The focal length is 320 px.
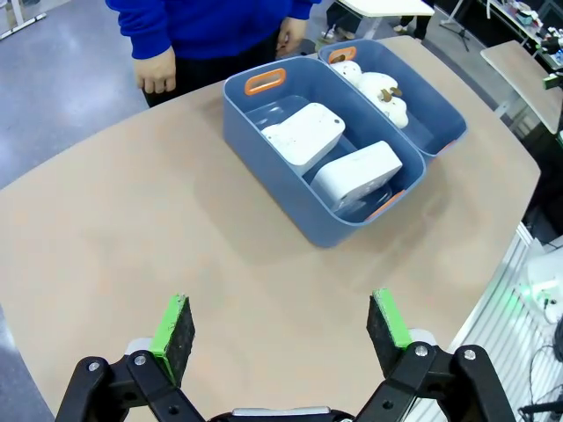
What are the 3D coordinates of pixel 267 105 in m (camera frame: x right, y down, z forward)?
(-0.023, -0.190, 0.529)

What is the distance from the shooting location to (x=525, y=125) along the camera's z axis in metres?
2.617

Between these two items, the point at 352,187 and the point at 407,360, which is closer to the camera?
the point at 407,360

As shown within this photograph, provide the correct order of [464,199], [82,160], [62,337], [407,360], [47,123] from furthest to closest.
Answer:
[47,123]
[464,199]
[82,160]
[62,337]
[407,360]

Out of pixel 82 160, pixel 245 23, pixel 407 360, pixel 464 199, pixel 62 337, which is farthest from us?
pixel 245 23

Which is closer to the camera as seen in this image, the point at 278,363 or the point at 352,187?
the point at 278,363

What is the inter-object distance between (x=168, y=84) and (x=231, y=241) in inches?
15.88

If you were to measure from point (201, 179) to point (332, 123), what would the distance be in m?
0.216

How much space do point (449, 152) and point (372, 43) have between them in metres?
0.287

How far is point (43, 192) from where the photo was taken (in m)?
0.382

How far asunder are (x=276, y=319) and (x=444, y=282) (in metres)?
0.285

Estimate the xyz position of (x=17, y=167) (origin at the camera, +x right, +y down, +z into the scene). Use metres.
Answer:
(-1.347, -0.246, 1.215)

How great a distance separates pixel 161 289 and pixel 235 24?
0.553m

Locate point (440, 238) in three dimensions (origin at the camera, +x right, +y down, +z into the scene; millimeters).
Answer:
(274, 40, 504)

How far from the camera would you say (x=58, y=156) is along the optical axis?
0.411 metres

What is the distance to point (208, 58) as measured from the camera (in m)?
0.665

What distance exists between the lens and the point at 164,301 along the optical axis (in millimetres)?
364

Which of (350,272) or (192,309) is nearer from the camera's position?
(192,309)

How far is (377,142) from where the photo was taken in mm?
446

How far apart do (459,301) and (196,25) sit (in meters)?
0.714

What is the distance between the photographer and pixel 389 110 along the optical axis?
0.539 m

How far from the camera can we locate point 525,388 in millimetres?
557

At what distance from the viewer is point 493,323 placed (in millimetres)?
620
